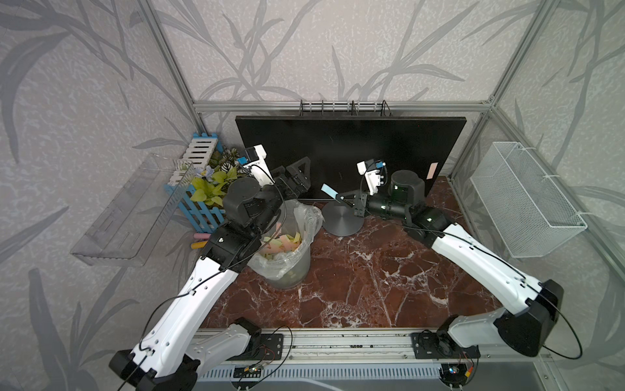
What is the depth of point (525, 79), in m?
0.827
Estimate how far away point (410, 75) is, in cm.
89.9
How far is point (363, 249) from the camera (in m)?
0.975
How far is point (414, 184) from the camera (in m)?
0.511
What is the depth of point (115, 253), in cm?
64.1
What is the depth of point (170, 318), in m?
0.392
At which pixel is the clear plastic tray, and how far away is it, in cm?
(130, 228), 69.3 cm
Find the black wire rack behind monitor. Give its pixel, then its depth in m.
(304, 107), 0.958 m
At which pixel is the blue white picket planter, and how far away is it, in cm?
(199, 152), 95.7 cm
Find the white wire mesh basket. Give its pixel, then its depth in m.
(533, 217), 0.645 m
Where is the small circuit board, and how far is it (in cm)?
(247, 372), 71.3 cm
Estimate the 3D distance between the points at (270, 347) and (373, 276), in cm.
41.7
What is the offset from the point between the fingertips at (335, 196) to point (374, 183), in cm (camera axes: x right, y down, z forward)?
9.8, -3.2, -4.5
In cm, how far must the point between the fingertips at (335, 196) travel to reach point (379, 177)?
13.0
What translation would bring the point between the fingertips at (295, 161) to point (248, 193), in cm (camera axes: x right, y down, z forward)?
-5.8, 8.2, -18.1
